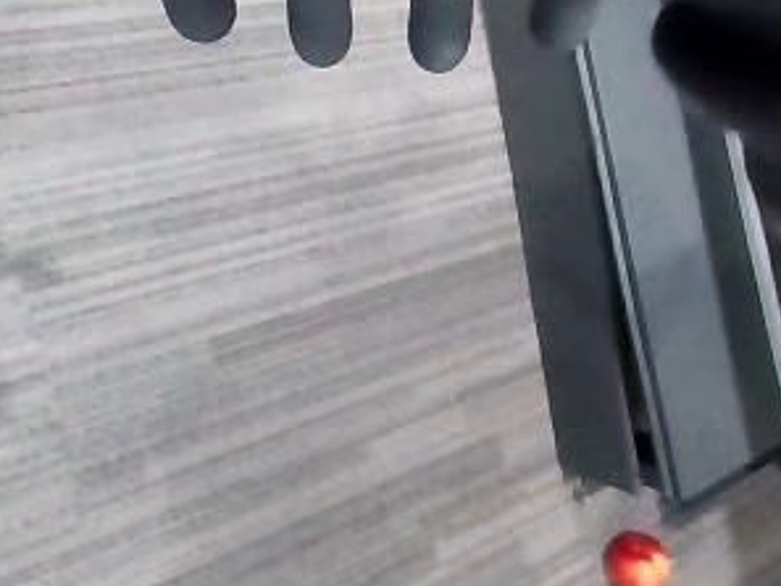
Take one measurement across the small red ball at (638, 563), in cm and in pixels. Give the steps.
True size: about 6.6 cm
Edge pixels: (606, 563), (671, 563)
Size in pixels = 671 - 606 = 65 px
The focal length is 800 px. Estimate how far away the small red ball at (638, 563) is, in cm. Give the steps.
Distance from the camera = focal length * true size / size in pixels = 800 * 6.6 / 65 = 81.2 cm
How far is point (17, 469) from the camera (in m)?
0.588
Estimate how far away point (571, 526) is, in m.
0.806
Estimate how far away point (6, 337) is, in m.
0.588
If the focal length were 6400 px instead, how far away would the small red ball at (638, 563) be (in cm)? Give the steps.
Distance from the camera = focal length * true size / size in pixels = 6400 * 6.6 / 65 = 649.8 cm
